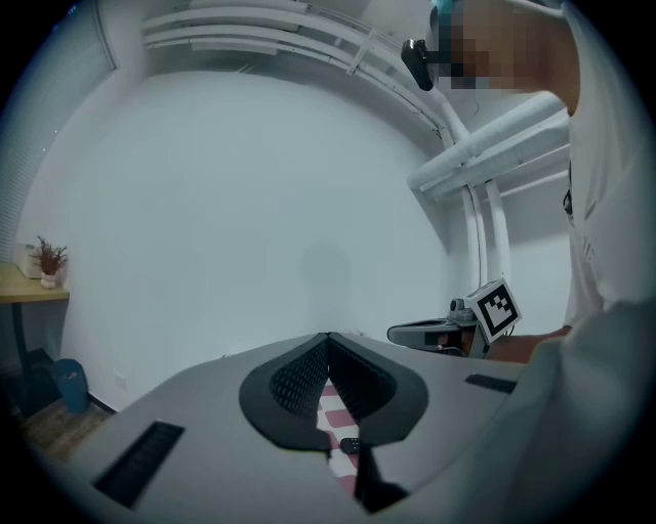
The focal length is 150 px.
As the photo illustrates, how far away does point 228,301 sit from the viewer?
569mm

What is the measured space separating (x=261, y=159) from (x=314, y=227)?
456 millimetres

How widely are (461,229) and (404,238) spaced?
0.721 meters

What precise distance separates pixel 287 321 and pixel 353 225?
23.15 inches

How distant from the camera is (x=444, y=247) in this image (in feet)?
3.814

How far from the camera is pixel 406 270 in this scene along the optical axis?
942 millimetres

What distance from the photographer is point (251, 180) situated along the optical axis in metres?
0.652

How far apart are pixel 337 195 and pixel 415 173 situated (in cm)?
72.7

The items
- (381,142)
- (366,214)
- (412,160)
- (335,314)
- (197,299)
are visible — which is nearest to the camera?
(197,299)

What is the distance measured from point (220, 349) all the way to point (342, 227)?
81.6 cm

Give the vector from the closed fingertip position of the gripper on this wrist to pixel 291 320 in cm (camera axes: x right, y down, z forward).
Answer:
(-16.5, 21.7, 54.5)

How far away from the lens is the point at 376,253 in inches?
33.99

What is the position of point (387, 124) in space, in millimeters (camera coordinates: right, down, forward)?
(575, -1286, 1123)

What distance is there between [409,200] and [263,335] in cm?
126.5

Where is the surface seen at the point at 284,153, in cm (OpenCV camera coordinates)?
(-22.9, -58.3, 72.4)

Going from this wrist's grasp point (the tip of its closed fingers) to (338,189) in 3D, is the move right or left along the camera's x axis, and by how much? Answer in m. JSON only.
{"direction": "right", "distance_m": 0.059}

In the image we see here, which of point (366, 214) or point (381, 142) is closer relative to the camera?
point (366, 214)

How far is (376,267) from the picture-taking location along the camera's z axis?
0.852m

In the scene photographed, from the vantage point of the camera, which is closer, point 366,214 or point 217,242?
point 217,242

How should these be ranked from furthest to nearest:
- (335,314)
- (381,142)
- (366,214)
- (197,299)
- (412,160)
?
(412,160) > (381,142) > (366,214) > (335,314) > (197,299)

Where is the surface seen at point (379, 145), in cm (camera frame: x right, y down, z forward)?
(41.3, -89.8, 101.4)

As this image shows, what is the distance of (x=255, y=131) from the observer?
677 millimetres

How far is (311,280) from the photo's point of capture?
2.318ft

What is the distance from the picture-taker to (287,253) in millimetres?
682

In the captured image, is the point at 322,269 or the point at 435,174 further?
the point at 435,174

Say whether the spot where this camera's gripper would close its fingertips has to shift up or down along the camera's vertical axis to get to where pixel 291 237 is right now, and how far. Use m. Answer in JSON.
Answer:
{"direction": "up", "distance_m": 0.157}

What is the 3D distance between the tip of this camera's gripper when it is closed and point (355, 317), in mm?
716
